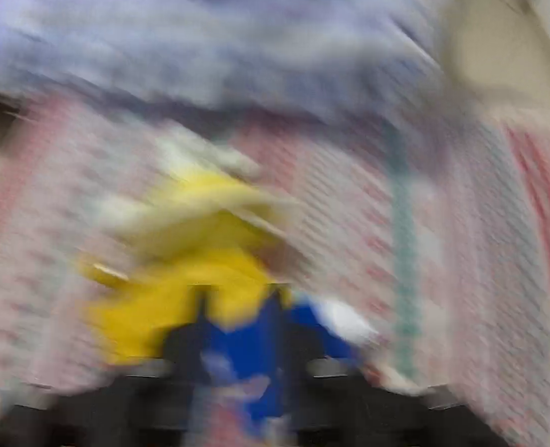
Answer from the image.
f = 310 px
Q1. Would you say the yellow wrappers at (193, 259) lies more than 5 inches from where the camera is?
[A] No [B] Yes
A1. [B]

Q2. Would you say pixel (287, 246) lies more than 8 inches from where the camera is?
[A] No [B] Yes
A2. [B]

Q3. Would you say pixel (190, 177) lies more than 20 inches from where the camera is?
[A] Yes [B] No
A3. [B]

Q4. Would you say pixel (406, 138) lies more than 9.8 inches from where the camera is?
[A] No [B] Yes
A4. [B]

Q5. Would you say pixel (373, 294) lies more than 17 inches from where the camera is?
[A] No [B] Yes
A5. [A]

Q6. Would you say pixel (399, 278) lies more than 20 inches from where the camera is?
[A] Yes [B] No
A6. [B]

